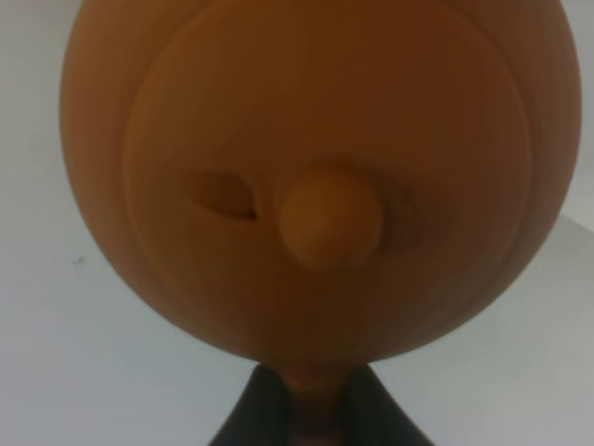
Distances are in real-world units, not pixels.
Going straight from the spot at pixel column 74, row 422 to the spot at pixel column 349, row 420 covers 16.8 cm.
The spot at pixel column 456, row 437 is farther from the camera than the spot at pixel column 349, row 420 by 15.8 cm.
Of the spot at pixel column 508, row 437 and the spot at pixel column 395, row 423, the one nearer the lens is the spot at pixel column 395, row 423.
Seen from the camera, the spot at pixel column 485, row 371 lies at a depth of 25.3 cm.
